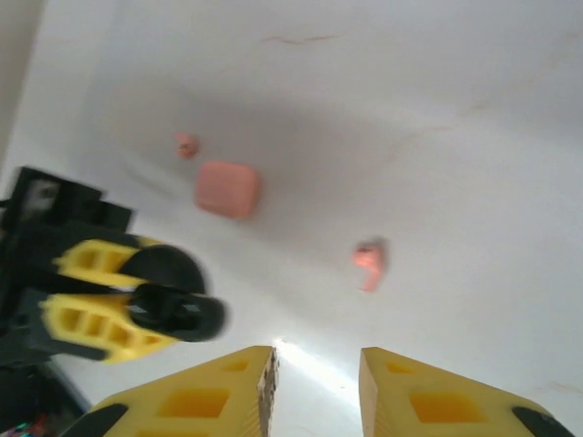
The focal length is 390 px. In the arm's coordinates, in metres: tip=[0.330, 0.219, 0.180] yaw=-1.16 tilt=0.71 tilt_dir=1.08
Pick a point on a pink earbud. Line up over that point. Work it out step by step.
Pink earbud: at (369, 263)
Going straight down, the gripper lands at: (440, 297)
Gap right in the picture: about -0.042 m
Gap up in the picture: about 0.021 m
Picture right, in the arm's axes = (cos(yaw), sin(yaw)) = (cos(-1.16), sin(-1.16)) = (0.399, -0.917)
Picture up, in the arm's axes = (-sin(yaw), cos(yaw)) = (0.917, 0.399)
Move = gap right * picture right + gap up * picture up = -0.042 * (0.399, -0.917) + 0.021 * (0.917, 0.399) = (0.002, 0.047) m
New position = tip + move = (0.330, 0.219) + (0.002, 0.047) = (0.332, 0.266) m
Distance to move = sqrt(0.002^2 + 0.047^2) = 0.047 m
Already lined up (within 0.02 m)? 0.047 >= 0.02, so no
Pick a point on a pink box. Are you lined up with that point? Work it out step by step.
Pink box: at (227, 189)
Going straight down, the gripper lands at: (440, 297)
Gap right in the picture: about -0.159 m
Gap up in the picture: about 0.078 m
Picture right, in the arm's axes = (cos(yaw), sin(yaw)) = (cos(-1.16), sin(-1.16)) = (0.399, -0.917)
Picture up, in the arm's axes = (-sin(yaw), cos(yaw)) = (0.917, 0.399)
Move = gap right * picture right + gap up * picture up = -0.159 * (0.399, -0.917) + 0.078 * (0.917, 0.399) = (0.008, 0.177) m
New position = tip + move = (0.330, 0.219) + (0.008, 0.177) = (0.338, 0.396) m
Distance to move = sqrt(0.008^2 + 0.177^2) = 0.177 m
Lined up (within 0.02 m)? 0.177 >= 0.02, so no
